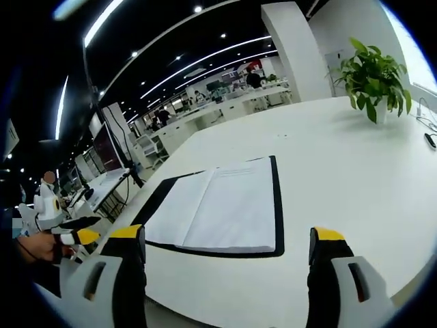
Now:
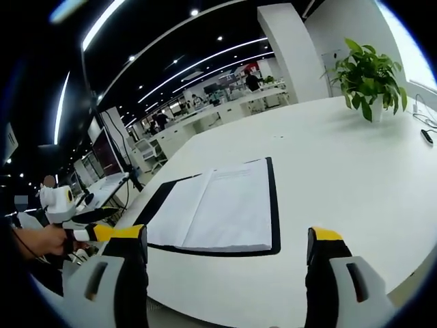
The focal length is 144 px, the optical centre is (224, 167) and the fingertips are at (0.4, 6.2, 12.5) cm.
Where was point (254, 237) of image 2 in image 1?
[257, 238]
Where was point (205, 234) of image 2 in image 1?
[207, 234]
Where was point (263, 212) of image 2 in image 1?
[266, 212]
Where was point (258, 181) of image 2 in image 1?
[262, 180]
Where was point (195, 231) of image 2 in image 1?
[196, 230]
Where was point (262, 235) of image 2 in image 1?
[265, 236]
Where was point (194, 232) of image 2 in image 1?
[195, 231]
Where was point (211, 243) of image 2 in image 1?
[213, 243]
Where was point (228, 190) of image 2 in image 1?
[231, 189]
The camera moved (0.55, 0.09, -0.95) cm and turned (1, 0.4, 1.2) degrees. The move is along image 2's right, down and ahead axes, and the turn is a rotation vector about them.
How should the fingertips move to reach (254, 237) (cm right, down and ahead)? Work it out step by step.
Match in image 1: (257, 238)
Lens distortion: too large to triangulate
Depth: about 22.9 cm
Right of the camera: about 5.3 cm
Down from the camera: about 12.4 cm
Offset = (right, down, depth) - fingertips = (5.3, 12.4, 22.9) - (0.4, 6.2, 12.5) = (4.9, 6.2, 10.4) cm
Is that point where the fingertips would close? no
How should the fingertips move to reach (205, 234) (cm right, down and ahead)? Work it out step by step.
Match in image 1: (207, 234)
Lens distortion: small
Without the rotation = (207, 234) rotated by (-1, -0.4, -1.2) degrees = (207, 237)
Shift in y = 237 - 234 = 3 px, too small to triangulate
Depth: about 27.8 cm
Right of the camera: about -3.9 cm
Down from the camera: about 14.2 cm
Offset = (right, down, depth) - fingertips = (-3.9, 14.2, 27.8) - (0.4, 6.2, 12.5) = (-4.3, 8.0, 15.3) cm
Is that point where the fingertips would close? no
